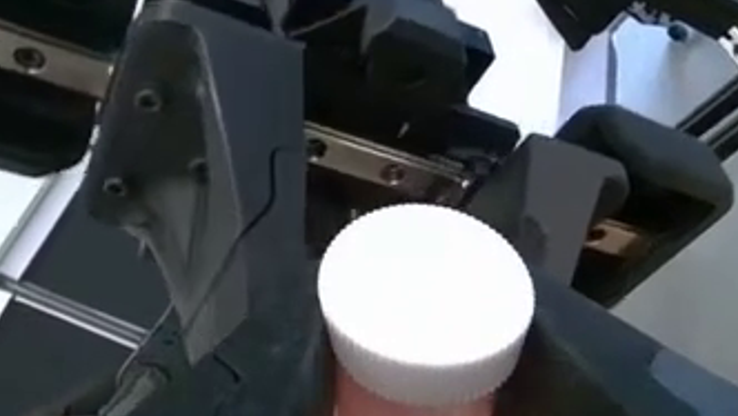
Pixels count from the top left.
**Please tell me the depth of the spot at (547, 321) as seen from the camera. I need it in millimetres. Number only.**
84

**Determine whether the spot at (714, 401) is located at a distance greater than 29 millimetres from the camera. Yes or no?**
yes

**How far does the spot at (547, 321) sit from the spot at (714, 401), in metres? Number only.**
0.021

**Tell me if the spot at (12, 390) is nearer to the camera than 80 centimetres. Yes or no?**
no

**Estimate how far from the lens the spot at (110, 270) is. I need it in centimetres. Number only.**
202.2

